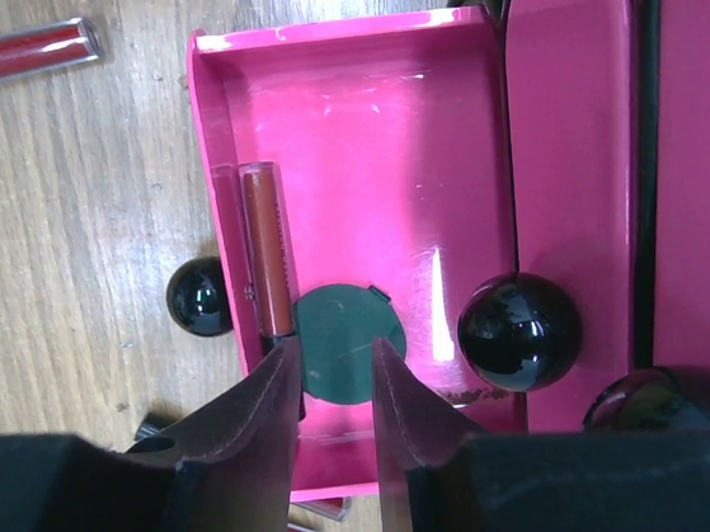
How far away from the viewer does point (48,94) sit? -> Roughly 7.3 in from the viewpoint.
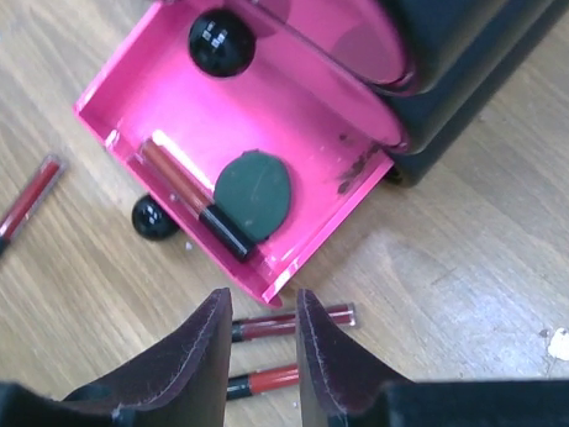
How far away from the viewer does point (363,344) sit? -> Roughly 10.6 in from the viewpoint.
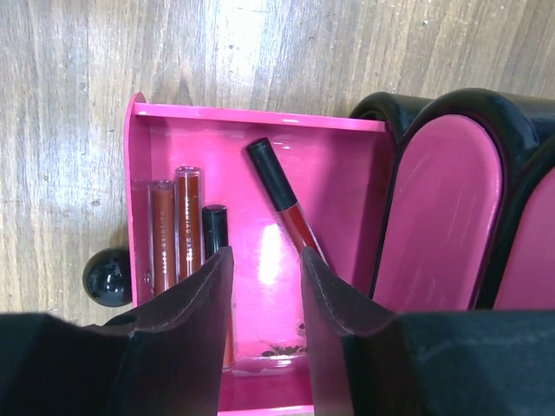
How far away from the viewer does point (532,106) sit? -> Roughly 4.0 in from the viewpoint.
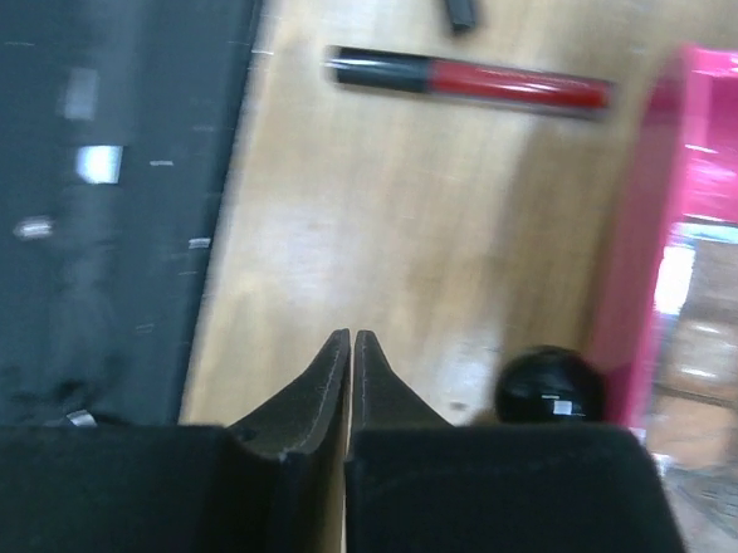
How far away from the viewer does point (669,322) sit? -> Roughly 7.6 in from the viewpoint.
